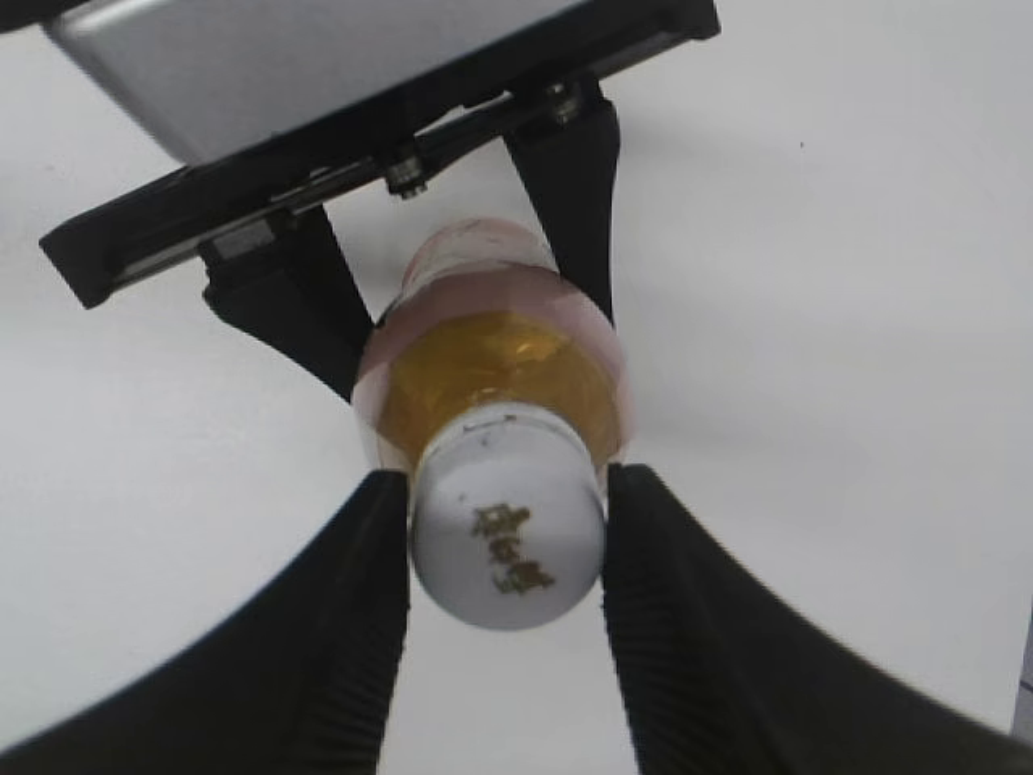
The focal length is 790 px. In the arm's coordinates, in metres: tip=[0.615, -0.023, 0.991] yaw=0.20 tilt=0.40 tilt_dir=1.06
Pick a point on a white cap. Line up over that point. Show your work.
White cap: at (509, 538)
Where the gripper would land: (512, 524)
Gap right in the image ≈ -0.003 m
Gap up in the image ≈ 0.001 m
Image right, in the arm's axes = (cos(yaw), sin(yaw)) = (cos(0.20), sin(0.20)) = (0.980, 0.199)
Image up, in the arm's axes = (-sin(yaw), cos(yaw)) = (-0.199, 0.980)
Move = gap right · image right + gap up · image up = -0.003 · (0.980, 0.199) + 0.001 · (-0.199, 0.980) = (-0.003, 0.000) m
Goal = tip + move = (0.615, -0.023) + (-0.003, 0.000) = (0.612, -0.023) m
Length of the move = √((-0.003)² + 0.000²) = 0.003 m
Lined up already (within 0.02 m)? 0.003 < 0.02, so yes
